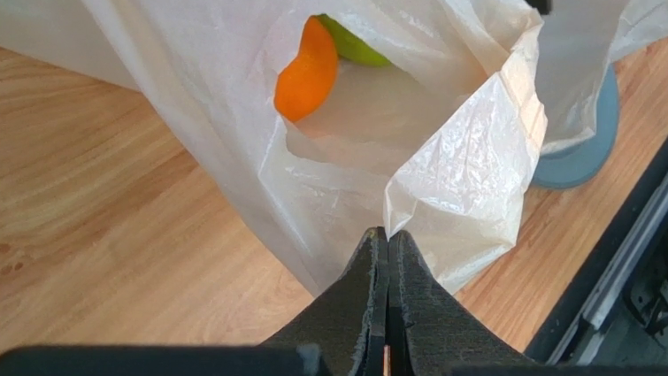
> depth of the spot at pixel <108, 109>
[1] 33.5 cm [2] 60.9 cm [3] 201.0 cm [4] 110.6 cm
1
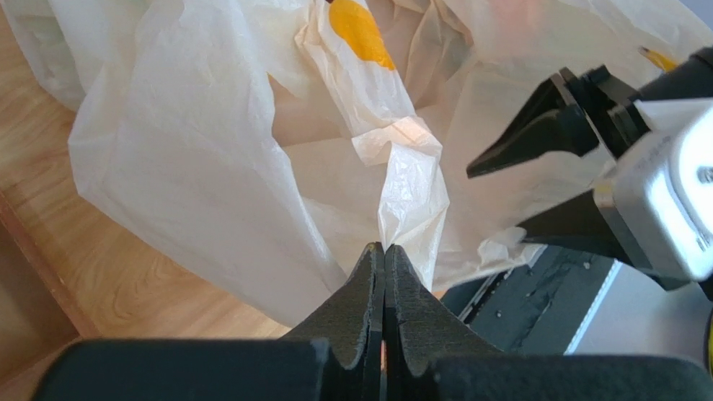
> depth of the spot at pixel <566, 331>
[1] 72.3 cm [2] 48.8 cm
2
